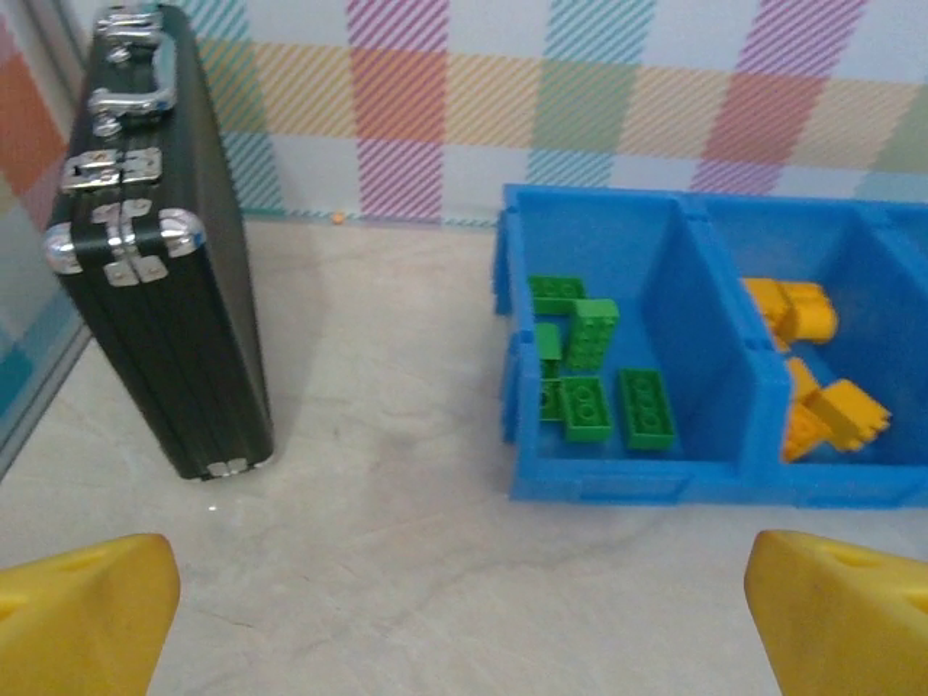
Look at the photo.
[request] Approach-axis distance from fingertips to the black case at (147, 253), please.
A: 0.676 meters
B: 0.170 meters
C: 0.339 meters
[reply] B
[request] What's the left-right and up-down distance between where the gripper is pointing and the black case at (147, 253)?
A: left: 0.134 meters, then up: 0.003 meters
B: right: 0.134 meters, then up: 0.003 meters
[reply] A
